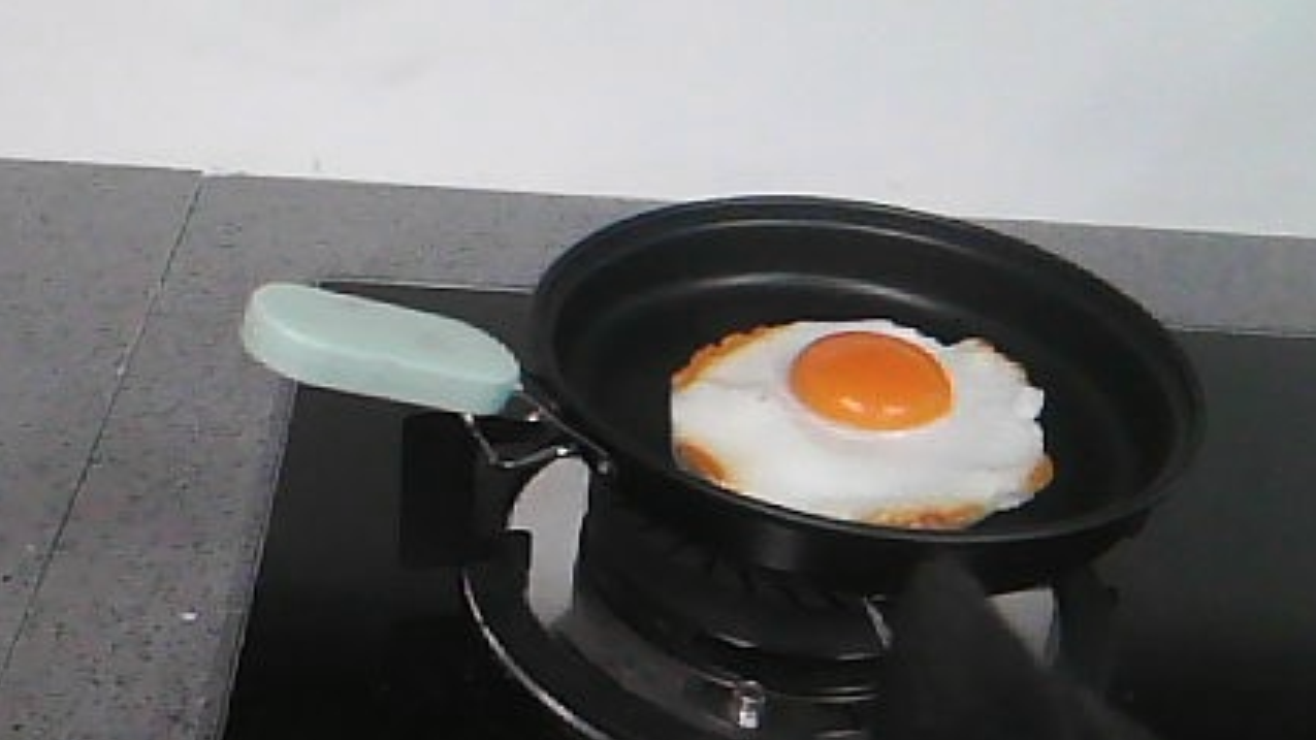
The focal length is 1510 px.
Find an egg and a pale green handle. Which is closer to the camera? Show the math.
Egg: at (862, 419), depth ~ 38.0 cm
Pale green handle: at (339, 342), depth ~ 32.2 cm
Comparison: 32.2 < 38.0
Answer: pale green handle
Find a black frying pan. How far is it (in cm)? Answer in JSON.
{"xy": [670, 280], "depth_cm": 45.2}
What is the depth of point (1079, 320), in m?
0.42
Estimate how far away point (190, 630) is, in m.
0.42
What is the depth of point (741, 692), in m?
0.38
